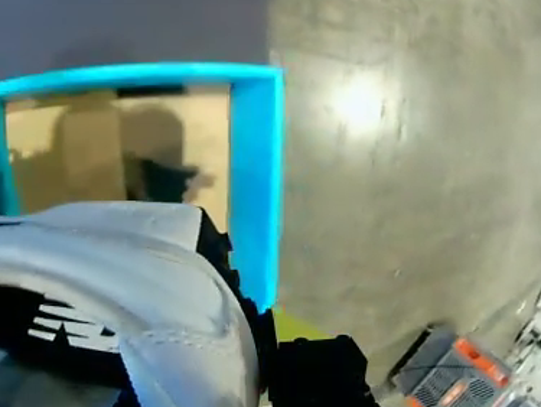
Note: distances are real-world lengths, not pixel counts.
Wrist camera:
**How far is the spot at (494, 296) from the spot at (413, 104)? Tell me briefly.**
About 3.2 meters apart.

**How far is the spot at (119, 140) from the spot at (377, 5)? Tell me briefly.**
About 1.5 meters apart.

**How far is the spot at (491, 113) from the spot at (32, 129)? Tell me briefly.**
About 2.6 meters apart.

